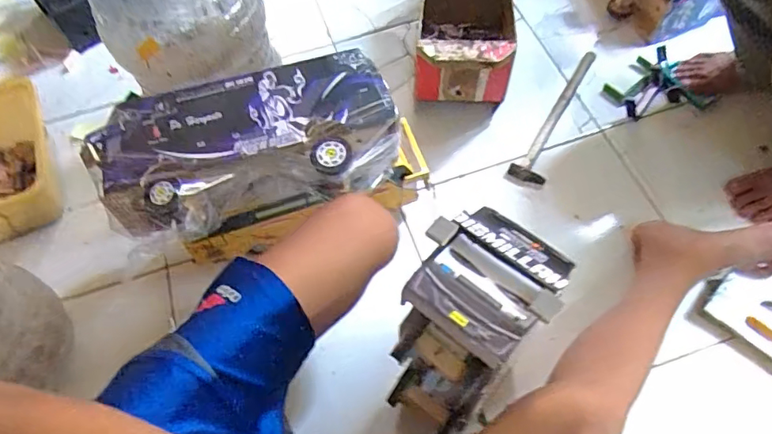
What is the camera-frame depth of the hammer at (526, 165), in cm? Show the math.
Edge pixels: (586, 52), (531, 187)
True span across the view ≈ 26.7 cm
Apparent span = √((586 − 531)² + (187 − 52)²) = 146 px
Focal length ≈ 520 px
Distance from the camera = focal length × true span / apparent span = 520 × 26.7 / 146 = 95.1 cm
